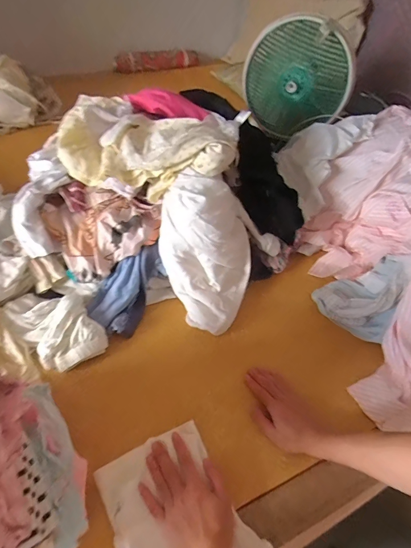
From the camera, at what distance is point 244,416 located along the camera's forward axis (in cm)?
54.0

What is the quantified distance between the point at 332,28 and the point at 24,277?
2.873 ft

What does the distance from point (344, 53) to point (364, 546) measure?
1.145 m

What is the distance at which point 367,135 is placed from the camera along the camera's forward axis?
2.465 feet

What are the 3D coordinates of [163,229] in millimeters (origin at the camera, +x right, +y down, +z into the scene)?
(-80, -85, 605)

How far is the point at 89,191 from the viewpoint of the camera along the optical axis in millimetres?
629

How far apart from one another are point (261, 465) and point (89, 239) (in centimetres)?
50.1

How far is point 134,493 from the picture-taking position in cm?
44.3

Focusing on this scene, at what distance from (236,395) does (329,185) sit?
1.666 ft

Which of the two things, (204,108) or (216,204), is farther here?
(204,108)

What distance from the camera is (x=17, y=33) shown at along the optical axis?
49.65 inches

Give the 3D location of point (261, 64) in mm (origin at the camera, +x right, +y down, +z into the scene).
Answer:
(149, -562, 852)

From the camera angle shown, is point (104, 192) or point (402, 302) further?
point (104, 192)

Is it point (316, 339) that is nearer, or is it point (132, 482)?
point (132, 482)

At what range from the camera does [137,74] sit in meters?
1.460

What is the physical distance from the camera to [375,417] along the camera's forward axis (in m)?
0.533

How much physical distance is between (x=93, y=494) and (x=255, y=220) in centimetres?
56.4

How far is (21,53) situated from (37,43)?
81mm

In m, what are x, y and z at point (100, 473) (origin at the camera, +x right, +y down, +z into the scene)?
(-0.149, 0.282, 0.452)

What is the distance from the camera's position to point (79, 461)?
16.61 inches

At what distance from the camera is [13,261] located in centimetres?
63.3

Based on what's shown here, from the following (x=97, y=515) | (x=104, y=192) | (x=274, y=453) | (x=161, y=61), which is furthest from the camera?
(x=161, y=61)

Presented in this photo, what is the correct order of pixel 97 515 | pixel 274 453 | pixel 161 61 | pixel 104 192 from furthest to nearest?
pixel 161 61, pixel 104 192, pixel 274 453, pixel 97 515
